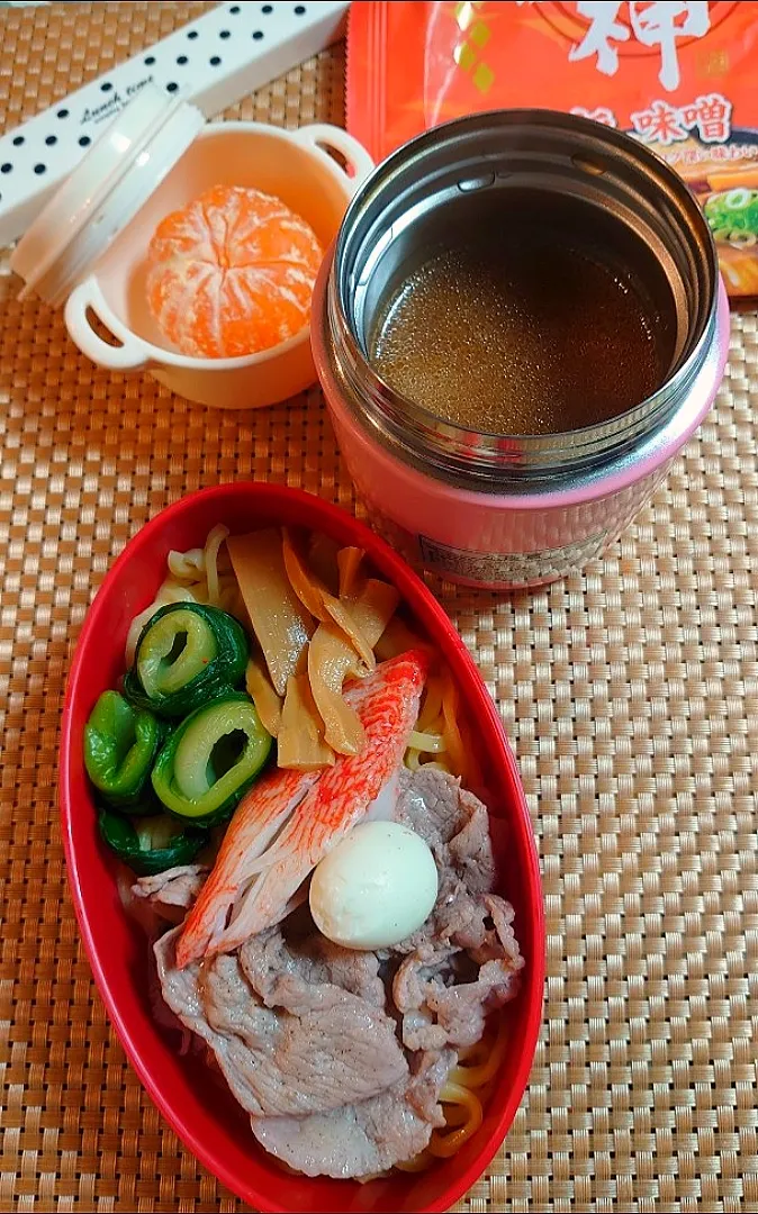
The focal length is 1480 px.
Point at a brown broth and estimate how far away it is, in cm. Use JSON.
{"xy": [519, 335], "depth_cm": 32.2}
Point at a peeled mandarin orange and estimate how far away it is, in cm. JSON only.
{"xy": [232, 273], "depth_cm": 35.1}
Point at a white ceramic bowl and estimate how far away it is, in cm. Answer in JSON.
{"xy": [180, 187], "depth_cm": 37.2}
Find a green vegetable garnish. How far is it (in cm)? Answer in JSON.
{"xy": [211, 760], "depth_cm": 32.3}
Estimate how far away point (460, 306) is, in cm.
32.6
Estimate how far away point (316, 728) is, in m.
0.314
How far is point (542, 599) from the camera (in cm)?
35.1
